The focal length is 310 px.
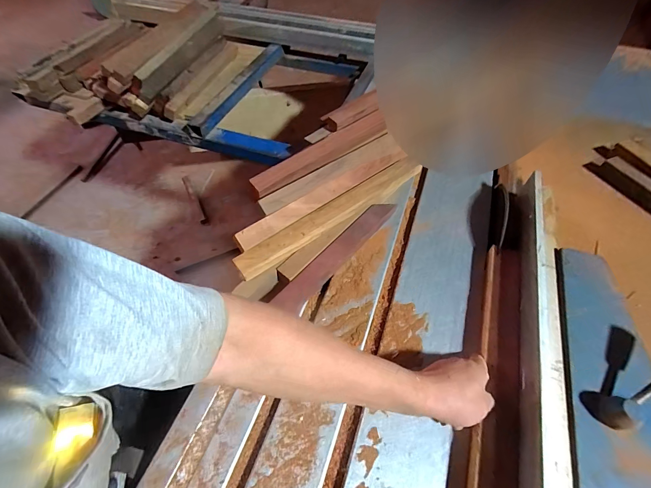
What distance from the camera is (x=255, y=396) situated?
0.425 m

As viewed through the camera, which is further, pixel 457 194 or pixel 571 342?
pixel 457 194

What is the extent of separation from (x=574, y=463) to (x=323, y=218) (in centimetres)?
44.6

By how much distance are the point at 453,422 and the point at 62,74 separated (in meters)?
1.279

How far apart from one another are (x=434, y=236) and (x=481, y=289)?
0.420ft

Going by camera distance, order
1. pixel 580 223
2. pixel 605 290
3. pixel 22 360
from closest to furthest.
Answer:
1. pixel 22 360
2. pixel 605 290
3. pixel 580 223

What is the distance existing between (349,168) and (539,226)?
331mm

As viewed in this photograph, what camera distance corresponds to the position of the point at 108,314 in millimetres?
204

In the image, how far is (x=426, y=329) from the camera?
0.483 metres

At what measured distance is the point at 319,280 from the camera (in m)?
0.526

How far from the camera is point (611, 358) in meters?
0.401

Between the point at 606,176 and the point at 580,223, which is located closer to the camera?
the point at 580,223

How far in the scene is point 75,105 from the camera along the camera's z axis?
948 mm

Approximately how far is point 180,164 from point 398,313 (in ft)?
6.064

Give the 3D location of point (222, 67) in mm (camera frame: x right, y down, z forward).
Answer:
(-342, -585, 1022)

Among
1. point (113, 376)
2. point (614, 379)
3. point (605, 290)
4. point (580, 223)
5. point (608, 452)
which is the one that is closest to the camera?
point (113, 376)

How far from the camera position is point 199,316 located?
26.2 centimetres

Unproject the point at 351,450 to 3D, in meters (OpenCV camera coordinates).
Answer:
(0.033, 0.263, 0.394)

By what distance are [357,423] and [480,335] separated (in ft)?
0.716

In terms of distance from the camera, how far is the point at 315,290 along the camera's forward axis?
0.523 meters

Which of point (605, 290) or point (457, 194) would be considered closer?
point (605, 290)

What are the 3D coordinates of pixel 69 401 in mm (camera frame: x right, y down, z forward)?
(-203, 125, 245)

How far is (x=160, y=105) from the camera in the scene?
824 mm
